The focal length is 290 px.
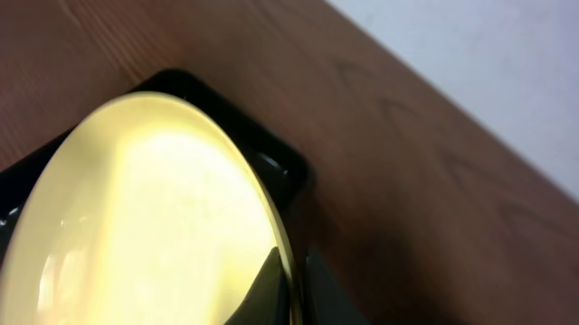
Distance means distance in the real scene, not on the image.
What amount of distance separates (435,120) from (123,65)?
40.9cm

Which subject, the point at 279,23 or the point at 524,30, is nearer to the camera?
the point at 524,30

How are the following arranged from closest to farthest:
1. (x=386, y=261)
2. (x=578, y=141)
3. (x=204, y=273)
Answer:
(x=204, y=273)
(x=386, y=261)
(x=578, y=141)

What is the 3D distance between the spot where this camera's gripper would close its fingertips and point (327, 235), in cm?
20.8

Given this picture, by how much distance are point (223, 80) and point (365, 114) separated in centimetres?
18.6

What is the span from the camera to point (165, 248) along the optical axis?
0.418 ft

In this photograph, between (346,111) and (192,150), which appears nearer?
(192,150)

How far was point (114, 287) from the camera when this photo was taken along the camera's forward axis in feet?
0.45

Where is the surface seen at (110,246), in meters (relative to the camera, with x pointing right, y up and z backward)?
(-0.085, -0.042, -0.141)

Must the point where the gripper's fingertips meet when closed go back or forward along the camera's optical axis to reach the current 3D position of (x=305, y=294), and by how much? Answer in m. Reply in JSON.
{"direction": "back", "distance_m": 0.029}

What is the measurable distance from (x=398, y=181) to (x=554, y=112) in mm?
213

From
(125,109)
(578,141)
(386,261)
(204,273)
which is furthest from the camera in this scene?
(578,141)

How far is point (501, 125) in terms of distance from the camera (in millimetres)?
405

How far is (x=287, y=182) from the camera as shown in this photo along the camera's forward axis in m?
0.30

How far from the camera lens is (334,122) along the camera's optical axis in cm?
36.8

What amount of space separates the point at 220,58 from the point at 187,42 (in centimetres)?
4.8

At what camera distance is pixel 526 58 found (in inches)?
13.58

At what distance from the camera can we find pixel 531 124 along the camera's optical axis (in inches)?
14.93

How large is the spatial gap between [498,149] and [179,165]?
441 mm

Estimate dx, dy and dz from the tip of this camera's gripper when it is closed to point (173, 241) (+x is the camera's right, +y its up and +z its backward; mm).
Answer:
(-49, 0, -31)

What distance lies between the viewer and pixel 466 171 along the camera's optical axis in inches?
14.72

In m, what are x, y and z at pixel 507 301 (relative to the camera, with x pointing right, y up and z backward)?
(0.228, -0.145, -0.301)

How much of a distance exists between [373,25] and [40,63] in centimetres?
44.3

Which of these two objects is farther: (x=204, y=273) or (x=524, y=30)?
(x=524, y=30)

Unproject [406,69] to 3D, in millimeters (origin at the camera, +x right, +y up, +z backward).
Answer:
(184, 142, -448)

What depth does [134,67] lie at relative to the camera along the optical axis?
345mm

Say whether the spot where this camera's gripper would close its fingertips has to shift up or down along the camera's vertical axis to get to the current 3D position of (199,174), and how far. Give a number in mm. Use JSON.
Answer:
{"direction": "up", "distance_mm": 29}
